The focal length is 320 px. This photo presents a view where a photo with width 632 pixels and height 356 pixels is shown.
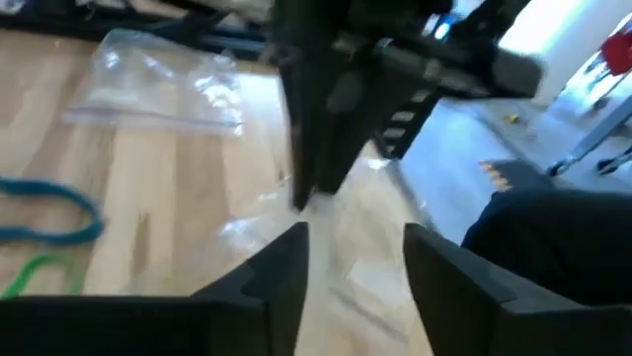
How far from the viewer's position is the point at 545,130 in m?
2.153

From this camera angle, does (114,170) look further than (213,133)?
No

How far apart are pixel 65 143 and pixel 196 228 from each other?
0.471 ft

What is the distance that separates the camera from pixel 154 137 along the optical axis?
31.2cm

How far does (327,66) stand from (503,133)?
2.143 meters

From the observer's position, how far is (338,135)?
5.97 inches

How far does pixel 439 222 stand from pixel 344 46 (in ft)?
3.973

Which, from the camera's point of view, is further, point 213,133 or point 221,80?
point 221,80

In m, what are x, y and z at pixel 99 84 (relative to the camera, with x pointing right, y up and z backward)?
(-0.234, 0.102, -0.337)

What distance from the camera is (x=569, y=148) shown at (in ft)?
6.701

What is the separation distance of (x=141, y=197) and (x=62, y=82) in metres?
0.180

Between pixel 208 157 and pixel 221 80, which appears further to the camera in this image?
pixel 221 80

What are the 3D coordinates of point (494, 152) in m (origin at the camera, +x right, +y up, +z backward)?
(0.957, 0.152, -1.736)

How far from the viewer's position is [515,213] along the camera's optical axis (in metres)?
0.544

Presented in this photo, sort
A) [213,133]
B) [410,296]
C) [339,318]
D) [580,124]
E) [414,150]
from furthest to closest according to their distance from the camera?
[580,124]
[414,150]
[213,133]
[410,296]
[339,318]

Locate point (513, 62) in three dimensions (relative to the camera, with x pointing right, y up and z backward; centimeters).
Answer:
(8.6, 5.2, -14.0)

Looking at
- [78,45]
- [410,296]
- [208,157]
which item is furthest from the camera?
[78,45]

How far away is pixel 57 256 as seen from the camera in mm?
211

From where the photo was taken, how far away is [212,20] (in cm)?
42.8

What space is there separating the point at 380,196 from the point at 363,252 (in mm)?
76

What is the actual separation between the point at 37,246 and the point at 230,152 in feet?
0.553

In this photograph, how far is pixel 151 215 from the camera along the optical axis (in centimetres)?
25.3

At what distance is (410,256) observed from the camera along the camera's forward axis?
0.318 feet
